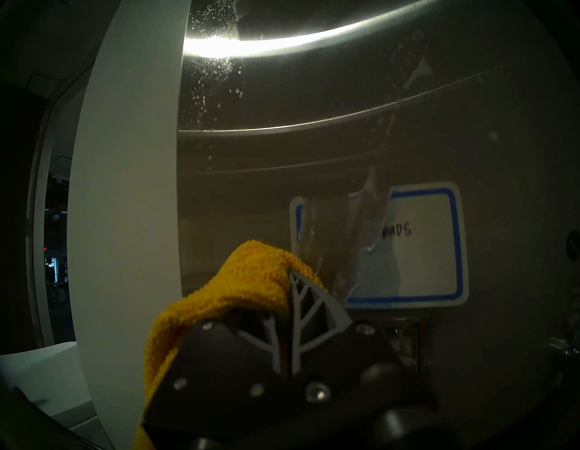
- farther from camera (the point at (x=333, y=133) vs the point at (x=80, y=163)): The point at (x=80, y=163).
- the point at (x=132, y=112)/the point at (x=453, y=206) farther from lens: The point at (x=132, y=112).
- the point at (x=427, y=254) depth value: 9.8 cm.
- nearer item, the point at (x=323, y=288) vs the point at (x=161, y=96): The point at (x=323, y=288).
